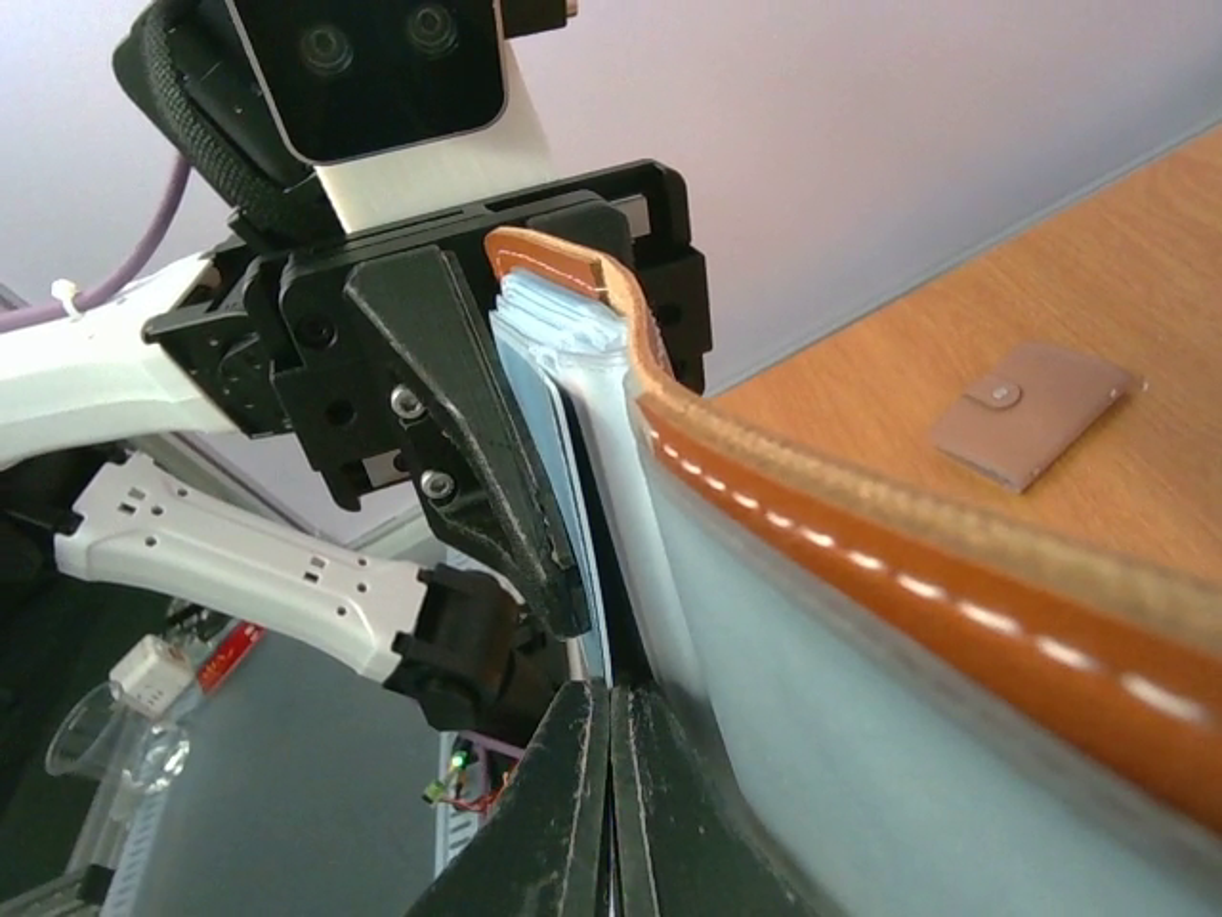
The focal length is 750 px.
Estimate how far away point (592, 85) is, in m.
0.569
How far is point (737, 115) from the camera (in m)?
0.600
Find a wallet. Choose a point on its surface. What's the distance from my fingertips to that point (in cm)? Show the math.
Where the fingertips would meet: at (610, 719), depth ≈ 9.5 cm
Wallet: at (1024, 411), depth ≈ 49.1 cm
Forward = object depth − fingertip depth = 49.1 − 9.5 = 39.6 cm
Right of the fingertips ≈ 27.5 cm
Down from the fingertips ≈ -6.1 cm
Distance = √(forward² + right² + down²) = √(39.6² + 27.5² + (-6.1)²) = 48.6 cm
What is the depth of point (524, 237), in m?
0.123
